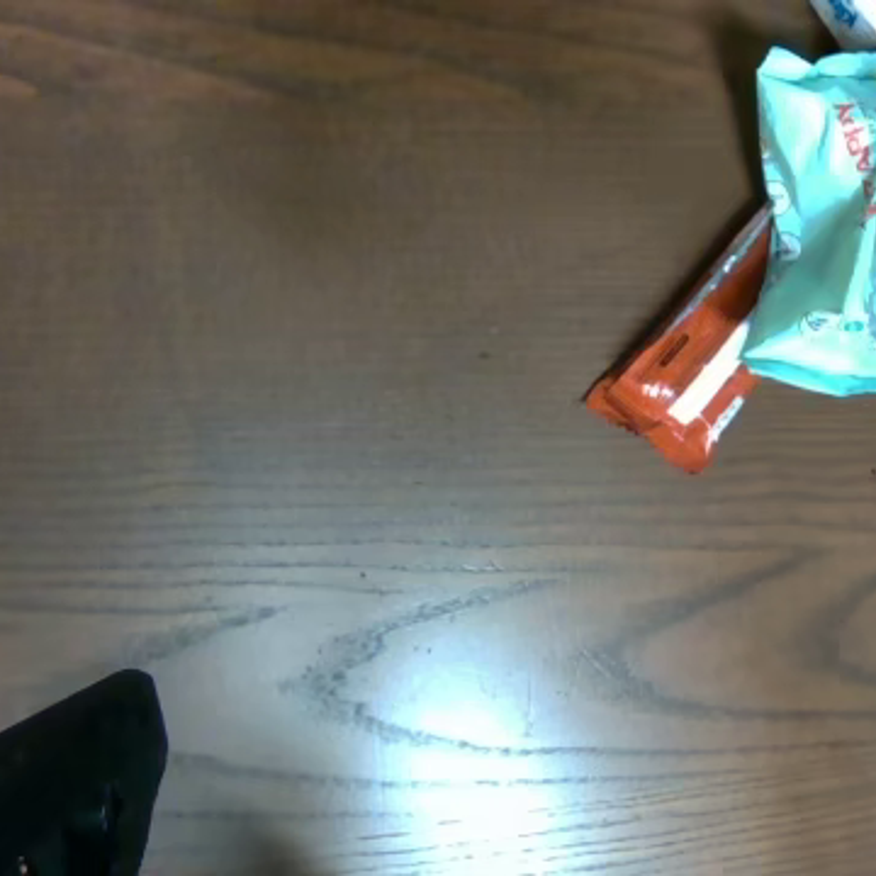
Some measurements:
1. Which horizontal and vertical shift centers the end effector on the teal packet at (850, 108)? A rough figure will do.
Right: 11 cm / up: 6 cm.
2. In the direction the gripper is pointing, how far off is the teal packet? A rough figure will do.
About 21 cm.
